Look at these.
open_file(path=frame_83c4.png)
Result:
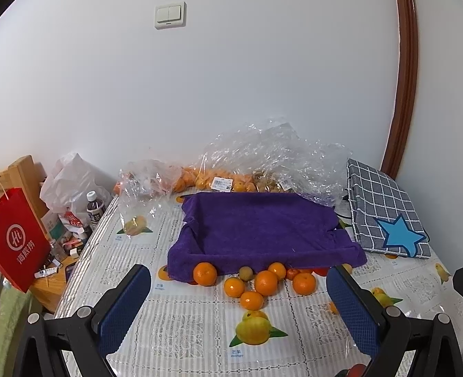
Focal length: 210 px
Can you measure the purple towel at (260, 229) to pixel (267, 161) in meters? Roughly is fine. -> 0.22 m
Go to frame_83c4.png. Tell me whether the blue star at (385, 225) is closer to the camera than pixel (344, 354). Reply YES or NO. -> NO
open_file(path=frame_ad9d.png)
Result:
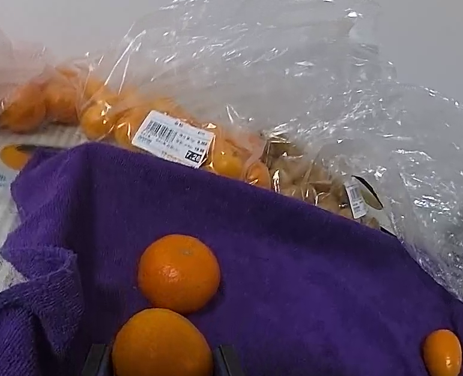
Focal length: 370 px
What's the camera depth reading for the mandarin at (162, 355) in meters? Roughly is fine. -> 0.10 m
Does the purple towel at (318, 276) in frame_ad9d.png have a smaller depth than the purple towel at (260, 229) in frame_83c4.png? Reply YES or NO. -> YES
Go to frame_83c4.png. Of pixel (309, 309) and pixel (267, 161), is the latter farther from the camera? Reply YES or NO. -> YES
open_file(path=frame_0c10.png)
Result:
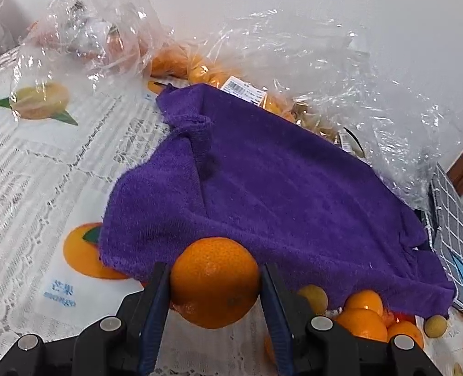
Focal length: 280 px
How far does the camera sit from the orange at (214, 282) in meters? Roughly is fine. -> 0.10 m
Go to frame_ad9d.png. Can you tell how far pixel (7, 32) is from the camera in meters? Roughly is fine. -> 0.31 m
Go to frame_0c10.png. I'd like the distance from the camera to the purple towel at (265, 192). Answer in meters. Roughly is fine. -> 0.26 m
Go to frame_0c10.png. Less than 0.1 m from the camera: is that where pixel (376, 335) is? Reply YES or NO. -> NO
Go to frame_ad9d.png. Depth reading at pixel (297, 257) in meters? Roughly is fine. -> 0.26 m
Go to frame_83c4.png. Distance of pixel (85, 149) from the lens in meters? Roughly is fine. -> 0.62 m
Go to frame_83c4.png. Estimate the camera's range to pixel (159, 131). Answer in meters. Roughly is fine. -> 0.62 m
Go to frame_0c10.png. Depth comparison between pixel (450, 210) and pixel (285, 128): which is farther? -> pixel (450, 210)
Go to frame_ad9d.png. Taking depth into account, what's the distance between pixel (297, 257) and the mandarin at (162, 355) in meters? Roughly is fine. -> 0.18 m
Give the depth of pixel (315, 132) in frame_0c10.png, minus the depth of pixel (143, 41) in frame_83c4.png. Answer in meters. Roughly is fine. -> -0.08 m
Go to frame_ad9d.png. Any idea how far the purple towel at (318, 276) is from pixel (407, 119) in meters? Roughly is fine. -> 0.18 m
